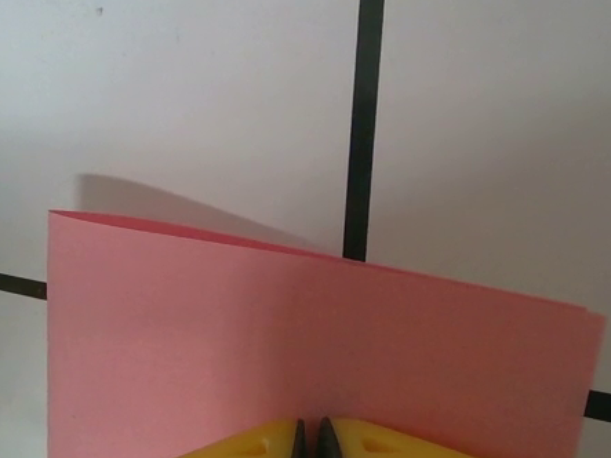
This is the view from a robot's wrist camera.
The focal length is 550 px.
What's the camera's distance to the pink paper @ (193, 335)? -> Roughly 0.094 m
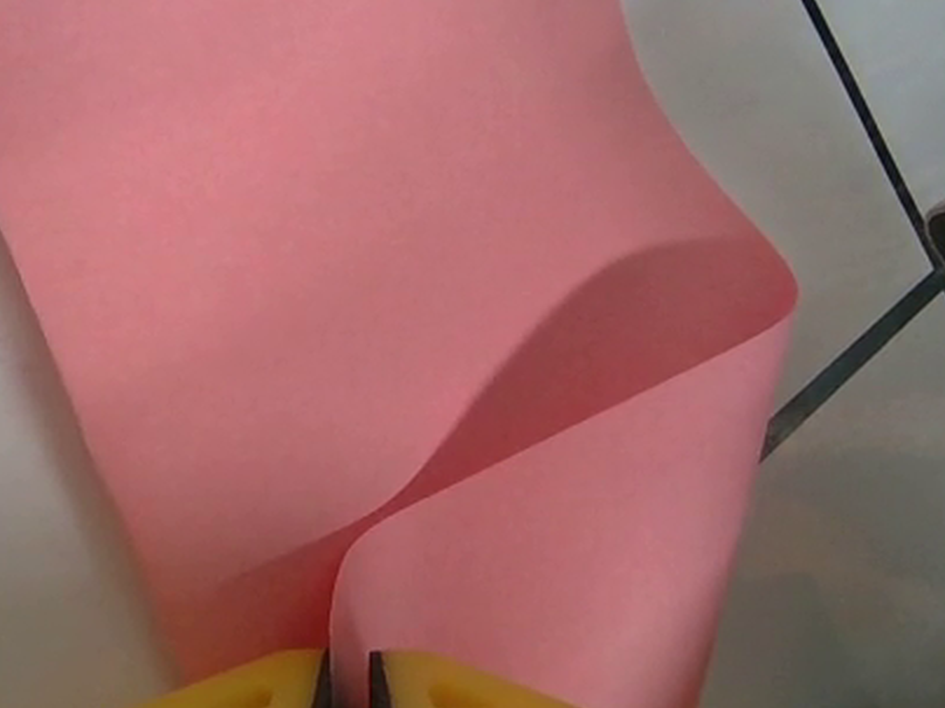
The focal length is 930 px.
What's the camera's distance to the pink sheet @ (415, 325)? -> Roughly 0.107 m
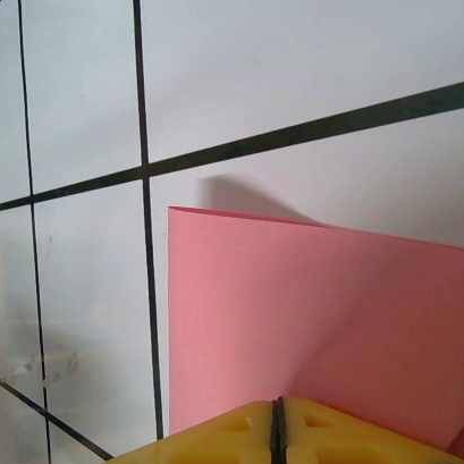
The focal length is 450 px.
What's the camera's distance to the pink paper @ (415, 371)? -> Roughly 0.075 m
